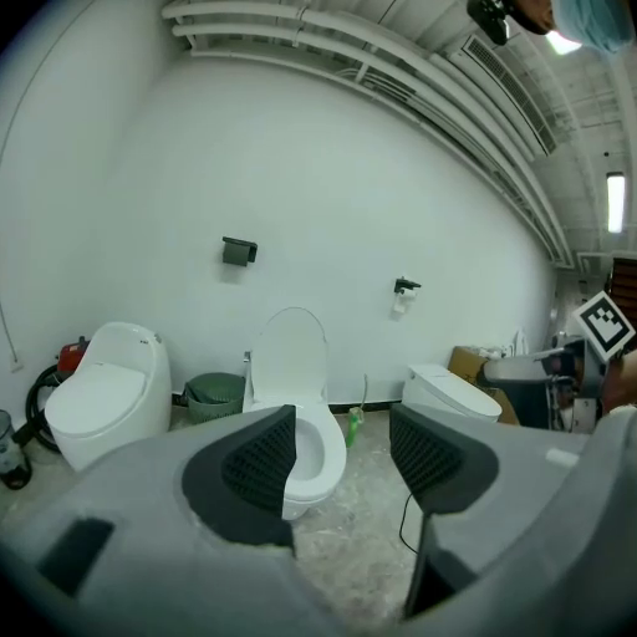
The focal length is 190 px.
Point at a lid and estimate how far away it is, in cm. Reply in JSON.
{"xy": [289, 355], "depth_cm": 82.0}
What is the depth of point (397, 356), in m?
1.496
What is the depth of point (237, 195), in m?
0.892
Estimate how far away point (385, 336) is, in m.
1.415
